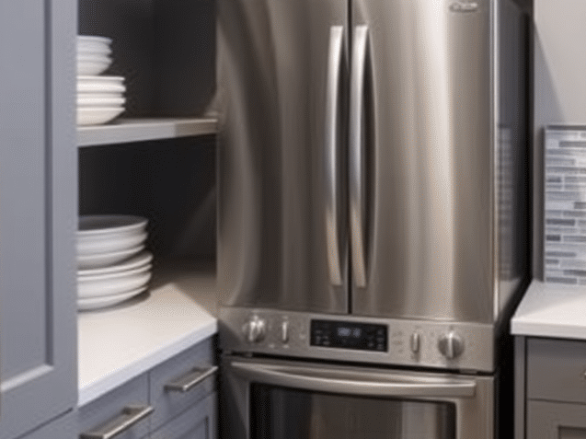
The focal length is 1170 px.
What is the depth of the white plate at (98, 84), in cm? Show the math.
Opposite edges: (76, 83), (125, 84)
True size ≈ 10.0 cm
Size in pixels = √((125 − 76)² + (84 − 83)²) = 49 px
Depth = focal length × true size ÷ size in pixels = 1170 × 10.0 ÷ 49 = 238.8 cm
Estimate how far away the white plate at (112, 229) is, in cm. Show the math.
Opposite edges: (77, 228), (147, 227)
True size ≈ 16.5 cm
Size in pixels = √((147 − 77)² + (228 − 227)²) = 70 px
Depth = focal length × true size ÷ size in pixels = 1170 × 16.5 ÷ 70 = 275.8 cm
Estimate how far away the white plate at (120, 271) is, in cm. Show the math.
Opposite edges: (77, 286), (152, 263)
True size ≈ 17.8 cm
Size in pixels = √((152 − 77)² + (286 − 263)²) = 78 px
Depth = focal length × true size ÷ size in pixels = 1170 × 17.8 ÷ 78 = 267.0 cm
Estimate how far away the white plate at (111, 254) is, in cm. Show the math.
Opposite edges: (77, 257), (146, 248)
True size ≈ 15.9 cm
Size in pixels = √((146 − 77)² + (257 − 248)²) = 70 px
Depth = focal length × true size ÷ size in pixels = 1170 × 15.9 ÷ 70 = 265.8 cm
